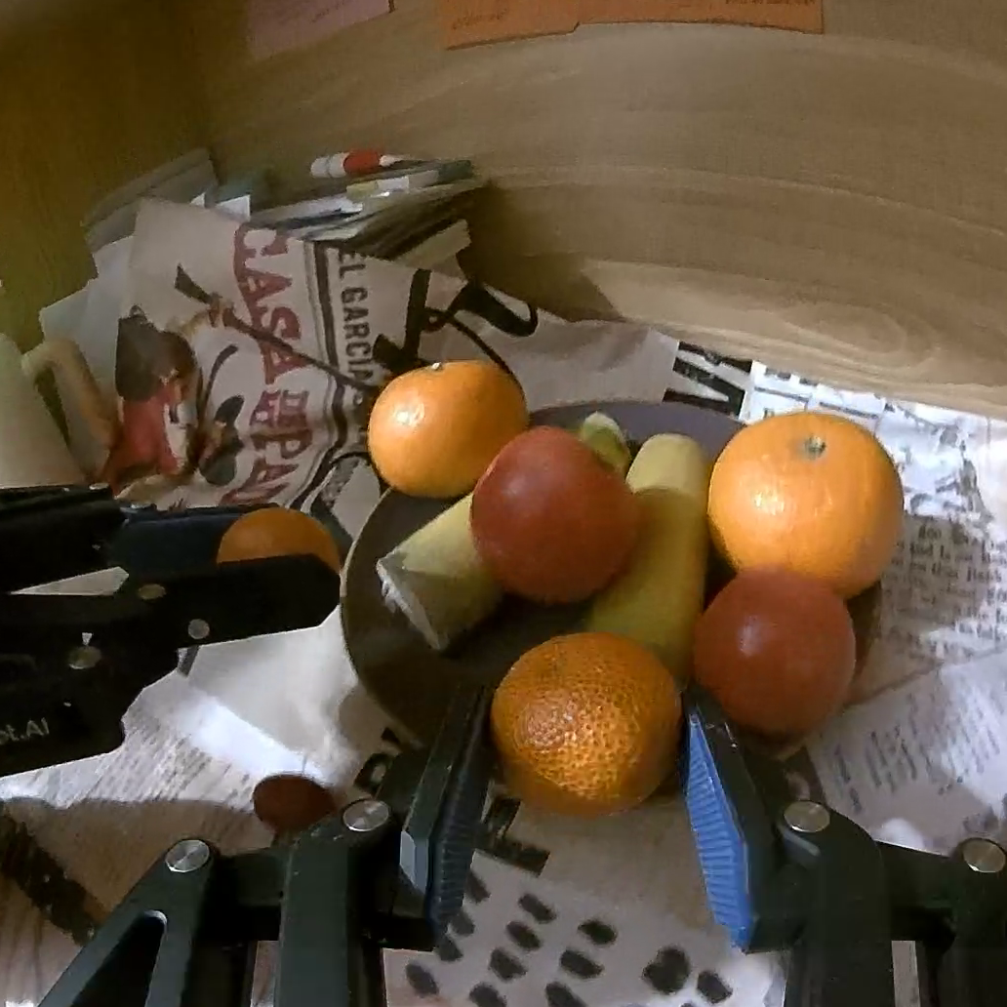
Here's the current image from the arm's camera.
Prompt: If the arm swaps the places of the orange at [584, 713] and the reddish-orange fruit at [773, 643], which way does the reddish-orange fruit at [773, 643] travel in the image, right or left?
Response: Left.

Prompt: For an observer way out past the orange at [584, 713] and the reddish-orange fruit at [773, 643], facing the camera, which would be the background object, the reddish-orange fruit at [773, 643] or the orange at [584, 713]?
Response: The orange.

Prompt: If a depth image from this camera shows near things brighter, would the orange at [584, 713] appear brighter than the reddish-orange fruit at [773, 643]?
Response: Yes.

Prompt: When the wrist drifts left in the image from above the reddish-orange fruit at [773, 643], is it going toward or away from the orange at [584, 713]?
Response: Toward.

